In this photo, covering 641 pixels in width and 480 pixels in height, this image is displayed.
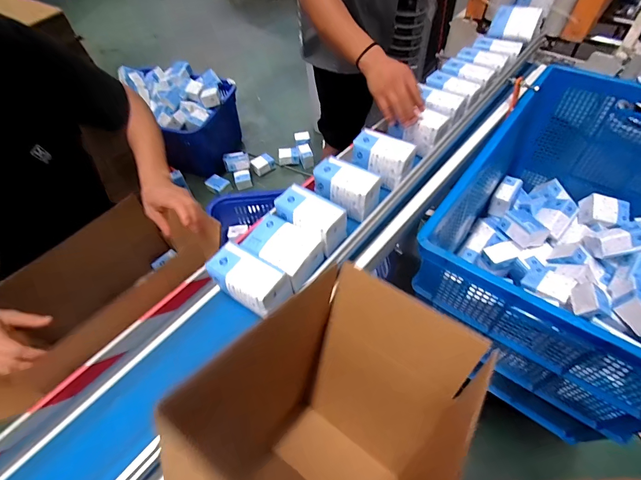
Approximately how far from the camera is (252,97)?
2382 millimetres

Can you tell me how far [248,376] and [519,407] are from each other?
2.573ft

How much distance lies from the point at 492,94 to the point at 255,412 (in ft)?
3.024

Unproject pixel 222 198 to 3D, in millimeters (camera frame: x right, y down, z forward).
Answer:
(-405, -171, 1431)

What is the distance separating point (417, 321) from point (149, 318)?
416 millimetres

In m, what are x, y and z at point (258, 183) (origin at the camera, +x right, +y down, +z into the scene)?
(-0.355, -0.322, 1.979)

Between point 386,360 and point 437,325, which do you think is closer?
point 437,325

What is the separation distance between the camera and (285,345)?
0.598 metres

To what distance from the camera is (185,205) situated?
1.914 feet

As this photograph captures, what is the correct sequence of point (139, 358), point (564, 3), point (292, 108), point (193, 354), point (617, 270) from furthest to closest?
point (292, 108)
point (617, 270)
point (564, 3)
point (193, 354)
point (139, 358)

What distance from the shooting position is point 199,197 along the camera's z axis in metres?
1.962

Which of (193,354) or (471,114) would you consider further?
(471,114)

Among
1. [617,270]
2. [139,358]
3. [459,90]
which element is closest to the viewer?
[139,358]

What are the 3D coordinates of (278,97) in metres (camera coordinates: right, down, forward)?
(-0.289, -0.970, 2.362)

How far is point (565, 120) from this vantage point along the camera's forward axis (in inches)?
41.74

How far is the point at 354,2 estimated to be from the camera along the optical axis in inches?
36.98

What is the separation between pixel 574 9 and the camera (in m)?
0.888

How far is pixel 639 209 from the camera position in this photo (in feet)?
3.574

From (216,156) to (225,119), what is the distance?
0.202 m

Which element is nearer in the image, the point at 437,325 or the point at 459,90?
the point at 437,325

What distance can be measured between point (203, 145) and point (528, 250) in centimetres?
152.3

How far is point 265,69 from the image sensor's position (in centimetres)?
260.9

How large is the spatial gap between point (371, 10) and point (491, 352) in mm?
962
